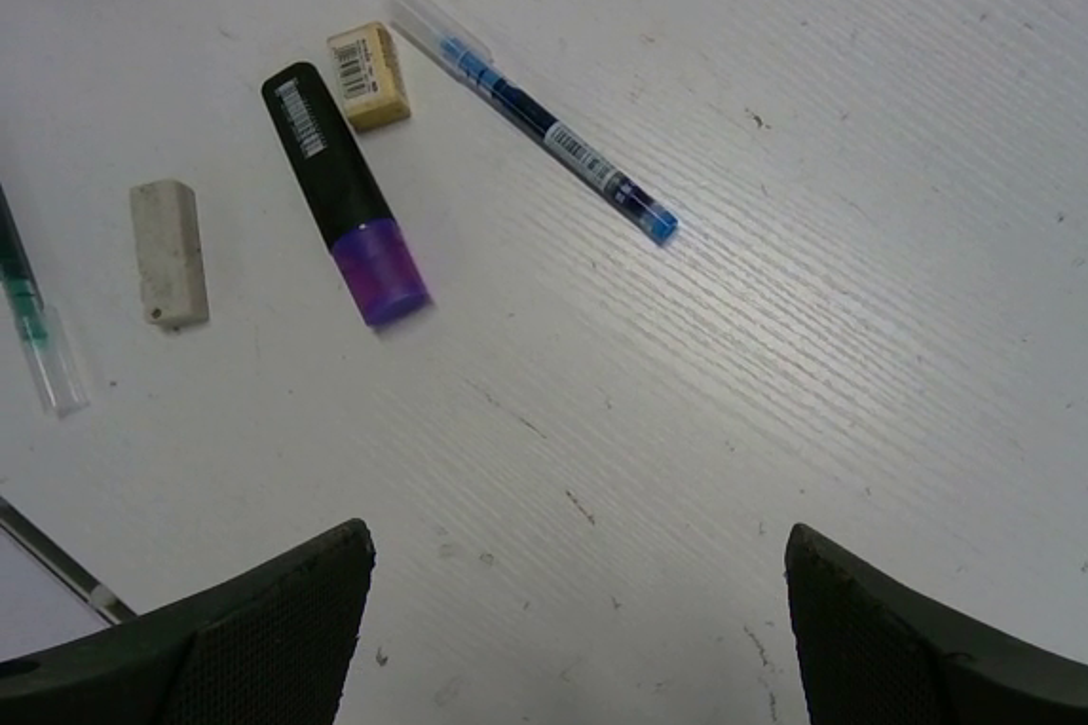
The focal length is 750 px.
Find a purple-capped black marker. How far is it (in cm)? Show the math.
Position in the image: (361, 232)
Edge pixels: (279, 72), (403, 316)
Size in pixels = sqrt((403 - 279)^2 + (316 - 72)^2) = 274 px
Physical size: about 10.6 cm
Distance = focal length * physical size / size in pixels = 750 * 10.6 / 274 = 29.0 cm
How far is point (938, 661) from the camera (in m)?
0.082
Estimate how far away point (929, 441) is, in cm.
25.6
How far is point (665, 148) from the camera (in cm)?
27.1
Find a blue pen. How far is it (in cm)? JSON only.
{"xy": [424, 23], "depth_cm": 28.3}
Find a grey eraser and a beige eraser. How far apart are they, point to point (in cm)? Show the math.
Grey eraser: pixel (162, 207), depth: about 28.6 cm
Beige eraser: pixel (365, 55), depth: about 27.4 cm
Difference in the image plane: about 9.8 cm
Depth difference = 28.6 - 27.4 = 1.2 cm
Straight-line distance = sqrt(difference in the image plane^2 + depth difference^2) = sqrt(9.8^2 + 1.2^2) = 9.9 cm
